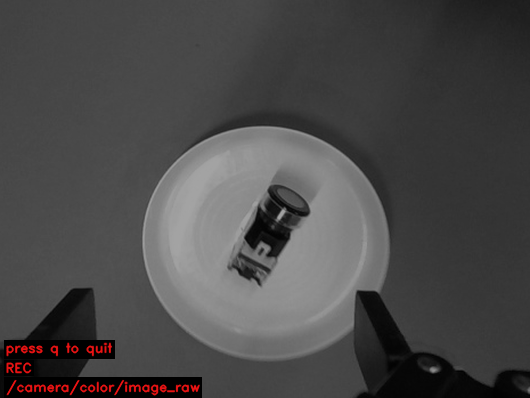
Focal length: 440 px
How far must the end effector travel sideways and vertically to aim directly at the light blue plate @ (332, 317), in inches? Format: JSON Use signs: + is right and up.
{"right_in": 2.9, "up_in": -3.4}
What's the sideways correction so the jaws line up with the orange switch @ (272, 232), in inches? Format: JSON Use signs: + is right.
{"right_in": 0.9}
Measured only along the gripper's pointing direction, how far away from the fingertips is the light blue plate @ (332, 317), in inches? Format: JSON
{"value_in": 7.0}
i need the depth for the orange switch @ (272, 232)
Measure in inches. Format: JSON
{"value_in": 12.2}
